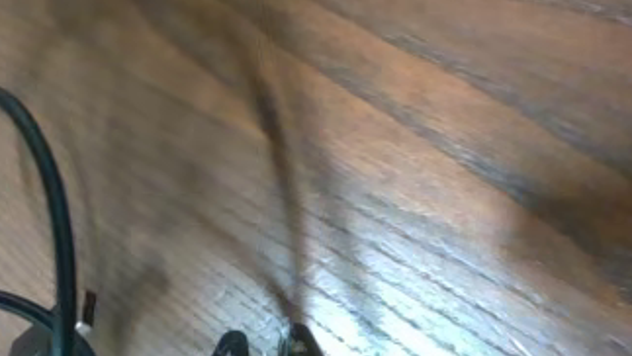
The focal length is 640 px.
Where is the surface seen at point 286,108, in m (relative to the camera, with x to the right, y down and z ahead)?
(-0.008, -0.017, 0.157)

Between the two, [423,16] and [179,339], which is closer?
[423,16]

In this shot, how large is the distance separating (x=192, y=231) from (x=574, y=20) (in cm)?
10.4

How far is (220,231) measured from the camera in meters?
0.166

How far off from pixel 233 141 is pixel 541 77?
0.246ft

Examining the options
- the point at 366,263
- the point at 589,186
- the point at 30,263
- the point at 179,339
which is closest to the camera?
the point at 589,186

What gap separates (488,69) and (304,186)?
0.162 feet

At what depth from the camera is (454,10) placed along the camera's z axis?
136mm

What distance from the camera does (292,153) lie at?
155 millimetres

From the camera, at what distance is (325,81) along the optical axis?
0.151 m

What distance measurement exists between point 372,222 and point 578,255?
0.138 ft

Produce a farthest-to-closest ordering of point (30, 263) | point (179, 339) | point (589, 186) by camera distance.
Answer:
point (30, 263) > point (179, 339) > point (589, 186)

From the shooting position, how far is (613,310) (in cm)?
12.2

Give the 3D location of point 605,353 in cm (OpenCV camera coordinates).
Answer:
(5.3, 3.2, 12.2)

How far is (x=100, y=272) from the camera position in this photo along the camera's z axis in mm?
187

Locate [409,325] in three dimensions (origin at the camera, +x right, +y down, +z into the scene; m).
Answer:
(0.020, 0.032, 0.140)

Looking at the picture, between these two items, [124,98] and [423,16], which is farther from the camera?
[124,98]

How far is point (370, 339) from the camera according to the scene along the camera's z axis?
14.5 centimetres

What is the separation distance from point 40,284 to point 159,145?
69 millimetres

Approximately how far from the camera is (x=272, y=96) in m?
0.159

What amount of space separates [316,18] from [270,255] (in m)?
0.059

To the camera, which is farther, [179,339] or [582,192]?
[179,339]

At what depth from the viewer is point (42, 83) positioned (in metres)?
0.202
